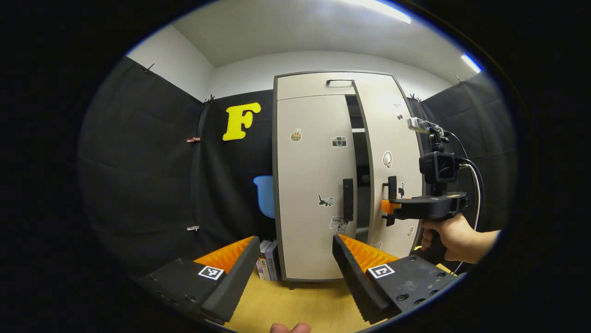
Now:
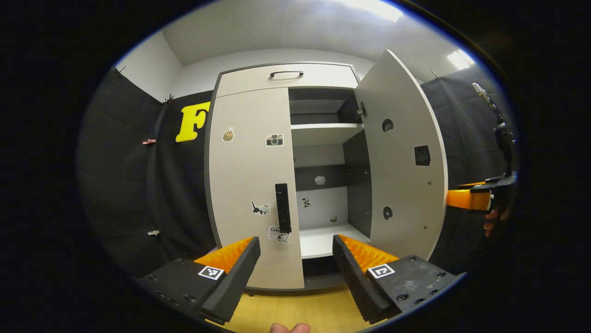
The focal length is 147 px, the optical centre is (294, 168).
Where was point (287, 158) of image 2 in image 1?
[351, 158]
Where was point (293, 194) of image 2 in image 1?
[355, 188]
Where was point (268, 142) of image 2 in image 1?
[333, 143]
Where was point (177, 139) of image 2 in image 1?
[224, 138]
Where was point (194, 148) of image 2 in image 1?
[242, 147]
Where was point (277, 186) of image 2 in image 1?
[344, 180]
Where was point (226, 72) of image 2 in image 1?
[281, 76]
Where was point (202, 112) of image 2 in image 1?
[249, 112]
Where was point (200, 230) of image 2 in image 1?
[244, 225]
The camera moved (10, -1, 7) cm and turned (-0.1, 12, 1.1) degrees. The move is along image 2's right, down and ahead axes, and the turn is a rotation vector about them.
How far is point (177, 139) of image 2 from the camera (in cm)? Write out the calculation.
Same point in image 1: (224, 138)
Lens distortion: too large to triangulate
Depth by eye ≈ 74.7 cm
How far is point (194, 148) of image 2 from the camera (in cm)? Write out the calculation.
Same point in image 1: (242, 147)
Lens distortion: too large to triangulate
Depth by eye ≈ 77.2 cm
